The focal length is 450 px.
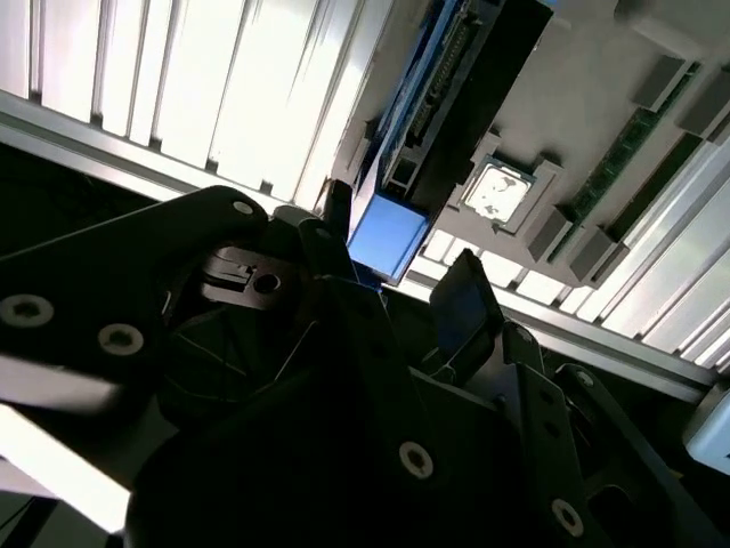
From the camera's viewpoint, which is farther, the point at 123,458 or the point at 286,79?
the point at 286,79

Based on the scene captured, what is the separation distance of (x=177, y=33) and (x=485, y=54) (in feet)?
0.720

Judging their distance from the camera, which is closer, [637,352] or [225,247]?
[225,247]

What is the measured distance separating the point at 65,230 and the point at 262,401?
1486 mm

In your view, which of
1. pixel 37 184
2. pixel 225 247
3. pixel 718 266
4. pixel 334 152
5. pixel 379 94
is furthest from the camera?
pixel 37 184

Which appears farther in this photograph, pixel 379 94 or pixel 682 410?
pixel 682 410

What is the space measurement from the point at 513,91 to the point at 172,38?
0.682 ft

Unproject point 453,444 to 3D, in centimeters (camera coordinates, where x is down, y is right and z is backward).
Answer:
(3.0, 1.6, -7.8)

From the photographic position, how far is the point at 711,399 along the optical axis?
1.230ft

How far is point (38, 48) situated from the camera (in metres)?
0.278

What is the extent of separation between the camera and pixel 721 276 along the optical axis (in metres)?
0.336

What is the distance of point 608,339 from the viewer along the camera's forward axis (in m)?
0.371

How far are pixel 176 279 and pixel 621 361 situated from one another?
15.69 inches

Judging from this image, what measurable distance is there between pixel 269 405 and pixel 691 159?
31.0cm

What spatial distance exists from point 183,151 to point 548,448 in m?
0.298

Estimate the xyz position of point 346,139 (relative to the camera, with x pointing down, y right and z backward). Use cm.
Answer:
(-8.5, -1.1, -29.2)

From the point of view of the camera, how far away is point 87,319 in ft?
0.207

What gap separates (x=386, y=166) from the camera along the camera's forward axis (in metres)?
0.155

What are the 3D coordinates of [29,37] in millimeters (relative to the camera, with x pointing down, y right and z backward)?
(-144, -205, -274)

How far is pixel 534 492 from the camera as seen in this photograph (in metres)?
0.069

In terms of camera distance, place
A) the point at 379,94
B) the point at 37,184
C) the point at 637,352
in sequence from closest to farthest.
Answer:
1. the point at 379,94
2. the point at 637,352
3. the point at 37,184

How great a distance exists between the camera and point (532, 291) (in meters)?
0.350

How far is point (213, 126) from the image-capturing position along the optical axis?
297 mm
